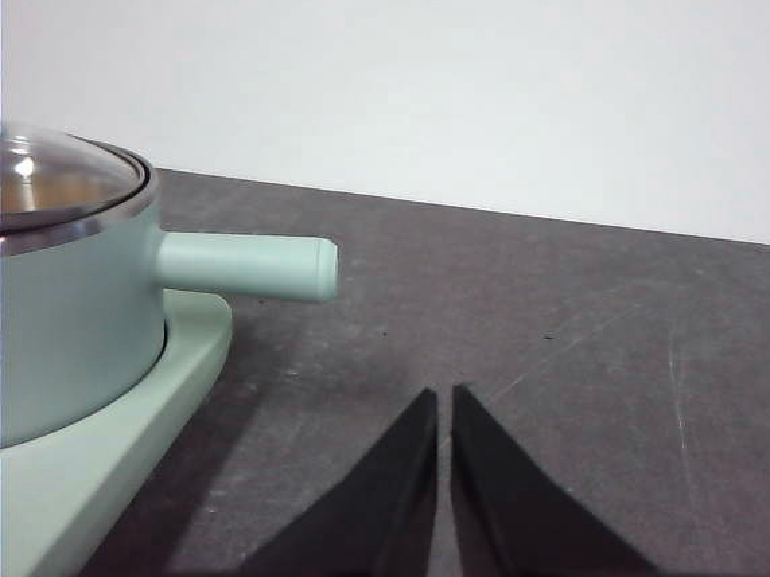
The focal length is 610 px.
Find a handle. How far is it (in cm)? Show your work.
Position in the image: (291, 268)
Edge pixels: (158, 255), (336, 272)
Size in pixels = sqrt((336 - 158)^2 + (272 - 255)^2) = 179 px
Physical size: about 7.8 cm
Depth = focal length * physical size / size in pixels = 610 * 7.8 / 179 = 26.6 cm
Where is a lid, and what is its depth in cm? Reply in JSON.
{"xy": [58, 178], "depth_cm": 31.4}
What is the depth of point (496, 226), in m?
0.693
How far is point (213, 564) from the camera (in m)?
0.260
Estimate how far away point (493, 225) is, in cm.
69.7
